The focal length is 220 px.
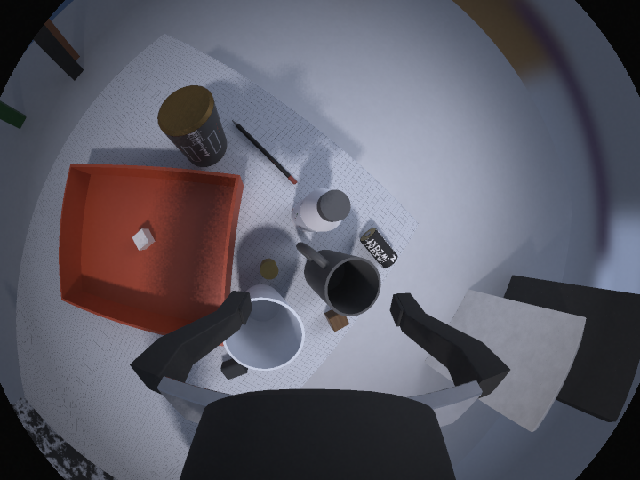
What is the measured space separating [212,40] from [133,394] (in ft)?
5.129

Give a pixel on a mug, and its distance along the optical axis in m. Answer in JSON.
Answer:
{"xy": [346, 281], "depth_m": 0.325}

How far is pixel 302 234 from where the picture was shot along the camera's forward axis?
12.86 inches

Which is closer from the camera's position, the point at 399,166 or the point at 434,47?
the point at 399,166

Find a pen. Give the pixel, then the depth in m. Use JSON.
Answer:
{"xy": [265, 153], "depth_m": 0.301}

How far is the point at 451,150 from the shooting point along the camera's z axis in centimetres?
118.4

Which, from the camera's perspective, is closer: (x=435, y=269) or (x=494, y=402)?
(x=494, y=402)

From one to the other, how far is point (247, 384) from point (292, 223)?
0.289 meters

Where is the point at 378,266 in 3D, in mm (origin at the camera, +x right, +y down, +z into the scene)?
(100, 45, 363)

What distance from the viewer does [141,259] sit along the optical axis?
25.7cm

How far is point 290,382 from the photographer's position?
0.327 m

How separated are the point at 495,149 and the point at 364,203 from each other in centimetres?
192.6

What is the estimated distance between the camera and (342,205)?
0.203 meters

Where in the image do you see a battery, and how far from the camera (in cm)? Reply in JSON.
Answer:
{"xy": [379, 248], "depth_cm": 32.6}

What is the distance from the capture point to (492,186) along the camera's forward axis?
132.6cm

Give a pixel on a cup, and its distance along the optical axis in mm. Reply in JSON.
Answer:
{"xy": [267, 332], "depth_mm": 279}

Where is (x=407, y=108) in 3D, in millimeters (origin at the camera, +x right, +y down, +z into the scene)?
(533, -804, 1086)

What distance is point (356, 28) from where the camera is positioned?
991 mm

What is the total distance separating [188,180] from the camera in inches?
10.45

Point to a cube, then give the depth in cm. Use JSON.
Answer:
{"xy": [336, 320], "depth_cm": 31.7}

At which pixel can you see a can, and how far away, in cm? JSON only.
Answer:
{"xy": [194, 124], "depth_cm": 17.0}

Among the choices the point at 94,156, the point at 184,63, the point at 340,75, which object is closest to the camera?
the point at 94,156

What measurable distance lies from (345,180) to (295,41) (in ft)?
3.966
